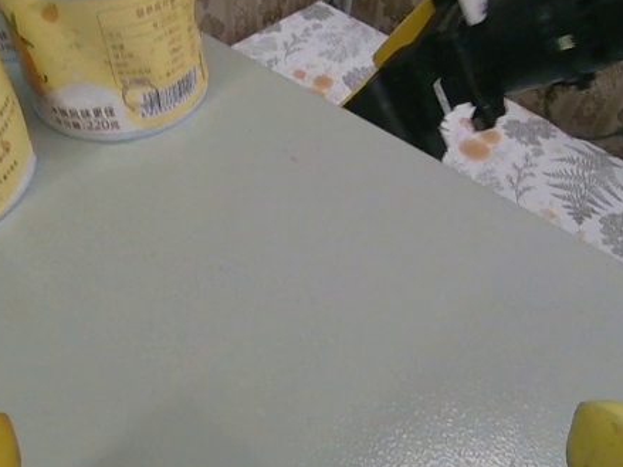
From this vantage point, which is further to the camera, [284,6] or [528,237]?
[284,6]

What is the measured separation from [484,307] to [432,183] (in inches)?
2.12

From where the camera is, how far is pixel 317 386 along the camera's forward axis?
0.509 feet

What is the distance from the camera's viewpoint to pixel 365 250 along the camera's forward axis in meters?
0.187

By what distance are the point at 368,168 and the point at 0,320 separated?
0.444ft

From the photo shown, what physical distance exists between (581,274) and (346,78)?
690 mm

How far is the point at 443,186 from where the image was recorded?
0.209m

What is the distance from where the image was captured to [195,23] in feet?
0.669

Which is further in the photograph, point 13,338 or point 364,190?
point 364,190

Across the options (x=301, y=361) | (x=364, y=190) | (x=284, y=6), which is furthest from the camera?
(x=284, y=6)

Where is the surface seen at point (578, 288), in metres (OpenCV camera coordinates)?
(0.087, 0.018, 0.184)

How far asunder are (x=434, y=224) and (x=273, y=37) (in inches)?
30.07

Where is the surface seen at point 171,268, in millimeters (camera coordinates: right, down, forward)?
(-45, 11, 176)

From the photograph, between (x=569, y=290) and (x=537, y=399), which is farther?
(x=569, y=290)

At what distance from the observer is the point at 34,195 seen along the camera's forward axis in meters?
0.191

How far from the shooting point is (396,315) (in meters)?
0.172

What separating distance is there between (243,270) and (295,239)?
0.022m

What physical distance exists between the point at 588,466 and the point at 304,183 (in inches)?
5.31

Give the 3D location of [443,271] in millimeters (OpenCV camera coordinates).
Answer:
(43, 13, 184)

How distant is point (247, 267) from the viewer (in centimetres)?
17.9

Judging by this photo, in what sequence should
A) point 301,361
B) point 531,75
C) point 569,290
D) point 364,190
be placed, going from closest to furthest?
1. point 301,361
2. point 569,290
3. point 364,190
4. point 531,75

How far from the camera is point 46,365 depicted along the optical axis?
0.499 ft

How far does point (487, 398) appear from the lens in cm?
15.8
